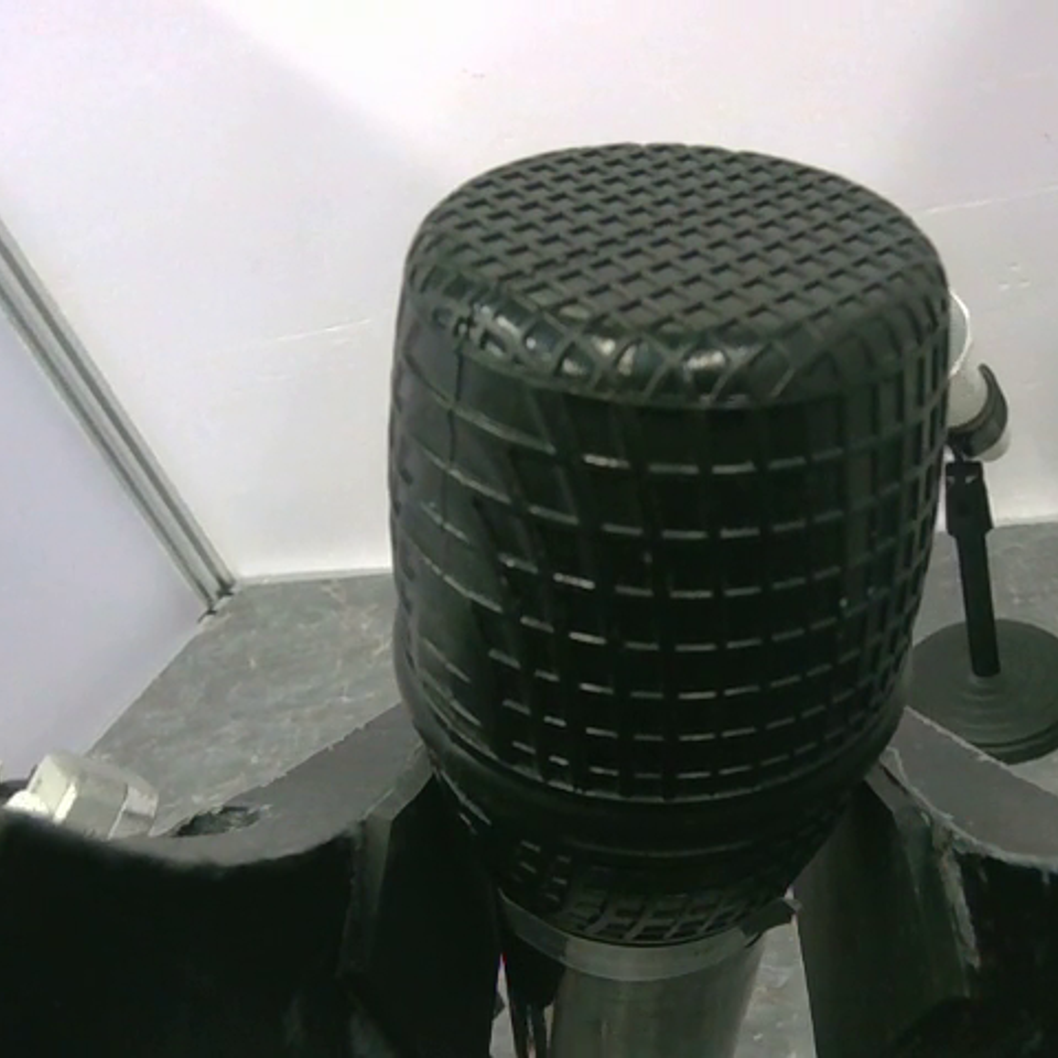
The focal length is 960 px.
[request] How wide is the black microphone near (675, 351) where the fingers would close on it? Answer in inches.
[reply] It's about 1.6 inches across.
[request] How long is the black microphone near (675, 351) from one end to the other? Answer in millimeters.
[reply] I make the black microphone near (675, 351) about 71 millimeters.
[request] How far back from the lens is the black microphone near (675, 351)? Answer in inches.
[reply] I'd estimate 2.2 inches.
